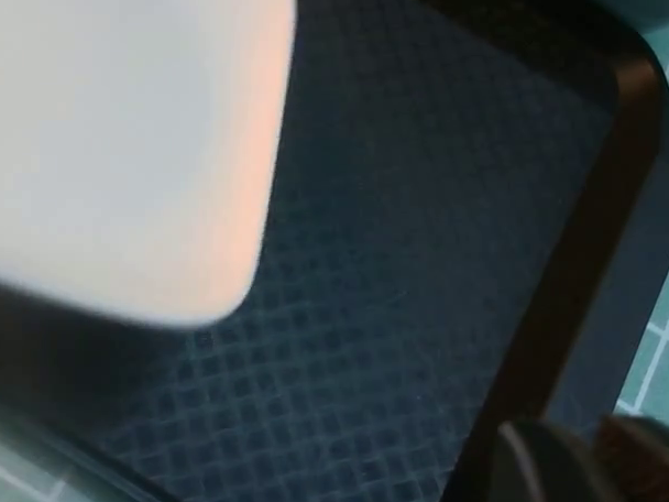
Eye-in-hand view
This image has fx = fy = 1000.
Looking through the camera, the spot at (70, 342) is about 38.0 cm away.
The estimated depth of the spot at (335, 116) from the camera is 44.9 cm.
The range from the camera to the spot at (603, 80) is 50.0 cm.
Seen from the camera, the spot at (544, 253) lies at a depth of 45.9 cm.
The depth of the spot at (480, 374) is 43.1 cm.
